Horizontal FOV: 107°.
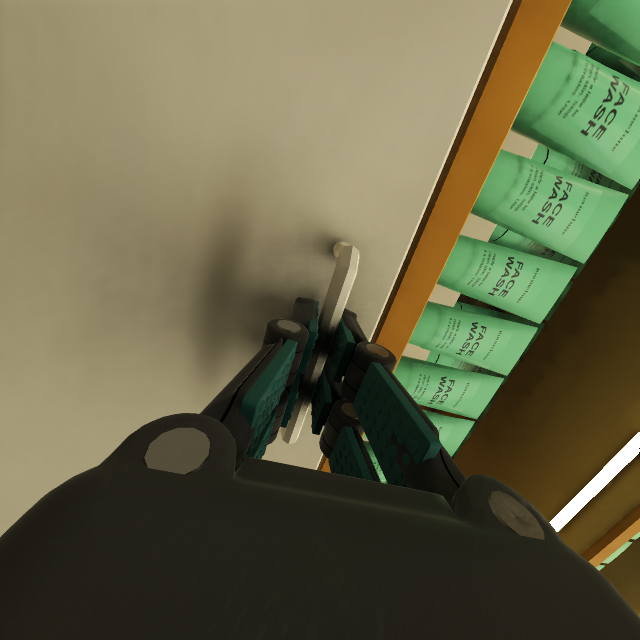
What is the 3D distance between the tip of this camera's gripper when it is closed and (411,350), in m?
0.252

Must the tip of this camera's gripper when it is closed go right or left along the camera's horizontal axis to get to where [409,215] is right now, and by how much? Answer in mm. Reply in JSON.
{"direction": "right", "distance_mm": 52}

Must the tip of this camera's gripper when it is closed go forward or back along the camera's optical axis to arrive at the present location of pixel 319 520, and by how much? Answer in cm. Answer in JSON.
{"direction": "back", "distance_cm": 9.8}

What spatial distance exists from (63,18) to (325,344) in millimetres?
177

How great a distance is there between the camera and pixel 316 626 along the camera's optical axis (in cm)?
2.1

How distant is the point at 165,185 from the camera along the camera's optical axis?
0.399ft

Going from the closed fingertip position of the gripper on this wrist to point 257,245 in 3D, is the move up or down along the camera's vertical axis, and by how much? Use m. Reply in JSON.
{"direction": "up", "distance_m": 0.061}

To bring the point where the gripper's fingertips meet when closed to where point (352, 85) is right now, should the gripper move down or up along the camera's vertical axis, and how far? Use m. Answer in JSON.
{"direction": "up", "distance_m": 0.128}

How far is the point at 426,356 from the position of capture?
13.52 inches

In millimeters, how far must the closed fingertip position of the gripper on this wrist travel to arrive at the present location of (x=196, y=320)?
79

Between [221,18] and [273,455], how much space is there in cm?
25.3

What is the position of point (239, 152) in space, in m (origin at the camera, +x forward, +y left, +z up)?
(0.118, 0.040, 0.083)

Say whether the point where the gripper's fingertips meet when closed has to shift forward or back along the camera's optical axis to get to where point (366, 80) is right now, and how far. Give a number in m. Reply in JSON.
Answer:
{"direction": "back", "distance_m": 0.018}

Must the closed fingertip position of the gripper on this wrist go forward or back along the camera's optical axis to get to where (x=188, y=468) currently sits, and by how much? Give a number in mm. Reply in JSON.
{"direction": "back", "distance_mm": 96}

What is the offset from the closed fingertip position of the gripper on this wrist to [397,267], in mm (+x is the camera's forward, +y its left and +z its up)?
(12, -49, 50)

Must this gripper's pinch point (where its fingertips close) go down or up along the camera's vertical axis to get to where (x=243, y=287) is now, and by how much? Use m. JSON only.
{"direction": "up", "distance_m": 0.038}

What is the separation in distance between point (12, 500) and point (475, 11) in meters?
0.443

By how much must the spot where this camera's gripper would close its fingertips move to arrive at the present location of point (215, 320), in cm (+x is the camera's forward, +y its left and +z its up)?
(2.0, 6.2, 1.9)

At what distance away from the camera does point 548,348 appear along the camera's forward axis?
0.431 meters

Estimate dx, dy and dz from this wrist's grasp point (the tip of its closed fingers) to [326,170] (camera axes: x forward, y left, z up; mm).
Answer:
(-6, -6, 96)
